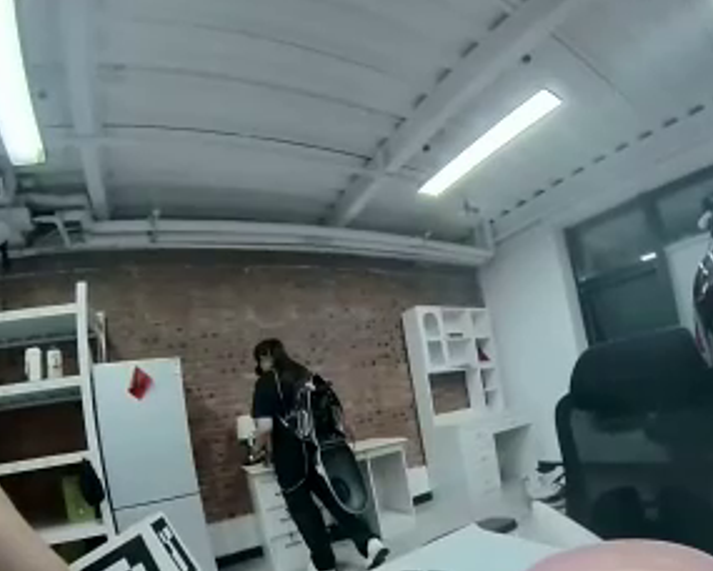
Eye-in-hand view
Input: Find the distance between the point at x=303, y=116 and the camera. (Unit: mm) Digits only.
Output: 2588
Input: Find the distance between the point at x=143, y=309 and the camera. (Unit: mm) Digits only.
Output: 2917
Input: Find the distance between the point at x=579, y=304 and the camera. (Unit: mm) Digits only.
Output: 3566
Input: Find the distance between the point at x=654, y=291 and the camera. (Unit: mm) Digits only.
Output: 2952
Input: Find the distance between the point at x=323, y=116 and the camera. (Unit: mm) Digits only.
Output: 2600
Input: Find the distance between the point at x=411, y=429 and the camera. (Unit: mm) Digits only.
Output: 3494
